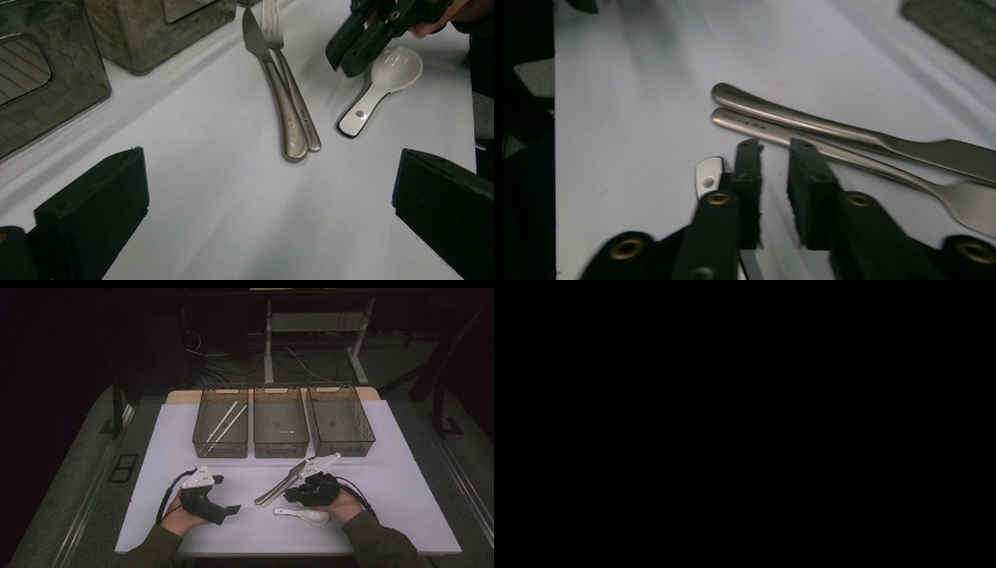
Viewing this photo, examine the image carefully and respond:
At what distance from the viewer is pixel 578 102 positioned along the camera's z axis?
0.20m

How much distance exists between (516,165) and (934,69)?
1.191ft

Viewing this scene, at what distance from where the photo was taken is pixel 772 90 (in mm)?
168

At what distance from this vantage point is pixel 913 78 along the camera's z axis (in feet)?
0.50

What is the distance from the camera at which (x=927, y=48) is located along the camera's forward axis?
0.16 meters

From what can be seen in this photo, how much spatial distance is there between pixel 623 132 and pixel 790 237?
13.0cm

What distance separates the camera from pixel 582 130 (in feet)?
0.60

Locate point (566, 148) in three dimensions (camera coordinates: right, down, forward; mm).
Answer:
(-129, 6, 178)

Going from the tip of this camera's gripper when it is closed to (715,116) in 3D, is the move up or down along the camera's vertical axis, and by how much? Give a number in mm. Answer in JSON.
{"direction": "up", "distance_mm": 22}

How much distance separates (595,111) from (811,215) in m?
0.18

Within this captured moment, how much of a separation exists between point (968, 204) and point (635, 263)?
5.35 inches

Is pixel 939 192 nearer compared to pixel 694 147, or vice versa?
pixel 939 192

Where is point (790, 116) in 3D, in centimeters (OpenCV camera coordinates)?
(2.4, -1.3, 14.8)

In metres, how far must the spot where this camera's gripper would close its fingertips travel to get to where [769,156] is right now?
0.03

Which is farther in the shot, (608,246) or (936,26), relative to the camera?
(936,26)

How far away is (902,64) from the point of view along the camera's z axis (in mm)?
159

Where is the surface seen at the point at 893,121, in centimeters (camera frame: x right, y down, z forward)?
(8.1, -1.0, 14.1)

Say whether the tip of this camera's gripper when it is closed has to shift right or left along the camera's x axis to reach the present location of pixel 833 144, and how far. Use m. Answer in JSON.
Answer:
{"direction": "right", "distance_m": 0.038}

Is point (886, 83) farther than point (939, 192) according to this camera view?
Yes

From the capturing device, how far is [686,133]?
0.16 m

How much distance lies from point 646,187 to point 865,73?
0.501ft

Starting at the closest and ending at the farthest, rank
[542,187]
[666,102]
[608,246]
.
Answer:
[608,246] < [666,102] < [542,187]

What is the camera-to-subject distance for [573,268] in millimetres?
135

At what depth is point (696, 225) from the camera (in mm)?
60

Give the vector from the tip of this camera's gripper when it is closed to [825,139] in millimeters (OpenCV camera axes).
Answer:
(34, -7, 29)

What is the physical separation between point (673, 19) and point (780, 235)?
0.677 ft

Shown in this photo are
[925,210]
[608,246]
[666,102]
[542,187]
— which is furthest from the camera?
[542,187]
